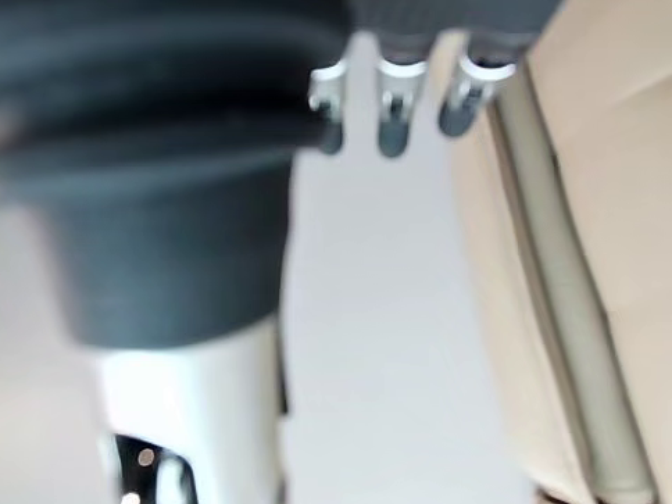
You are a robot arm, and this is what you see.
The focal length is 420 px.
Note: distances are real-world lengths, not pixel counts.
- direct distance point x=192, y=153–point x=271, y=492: 0.130 m
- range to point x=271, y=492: 0.151 m
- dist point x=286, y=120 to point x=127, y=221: 0.037 m
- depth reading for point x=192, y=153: 0.073 m
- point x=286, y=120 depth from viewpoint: 0.072 m
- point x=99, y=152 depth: 0.068 m
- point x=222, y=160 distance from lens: 0.076 m
